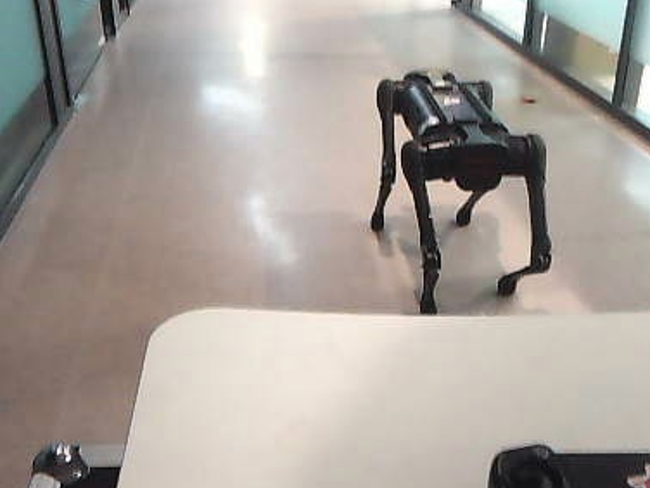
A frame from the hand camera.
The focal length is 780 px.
The distance from the camera to the surface at column 607, row 324 is 61.1 cm.
In the depth comparison of the surface at column 149, row 379 and the surface at column 374, row 194, the closer one is the surface at column 149, row 379.
The surface at column 573, row 338 has a depth from the camera of 59.3 cm.
Looking through the camera, the surface at column 545, row 350 is about 57.9 cm away.
From the surface at column 327, row 78 to the surface at column 573, row 338 it is 334.2 cm.
